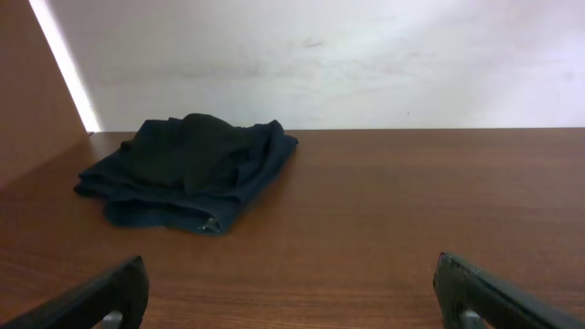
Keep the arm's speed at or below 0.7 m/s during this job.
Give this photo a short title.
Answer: Dark cloth on a brown surface
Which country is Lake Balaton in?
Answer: Lake Balaton is in Hungary.
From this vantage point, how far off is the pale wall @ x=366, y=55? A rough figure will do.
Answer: Roughly 0.55 metres from the viewpoint.
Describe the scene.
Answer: A dark blue-green cloth lies loosely folded on the left side of a brown, wood-like surface. Behind it is a plain whitish wall or panel, and the dark tips of a gripper show at the bottom corners. The rest of the surface is empty.
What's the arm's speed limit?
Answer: 0.7 m/s
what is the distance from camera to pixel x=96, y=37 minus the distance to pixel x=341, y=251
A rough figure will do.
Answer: 0.26 metres farther.
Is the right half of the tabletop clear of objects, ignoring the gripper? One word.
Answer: Yes
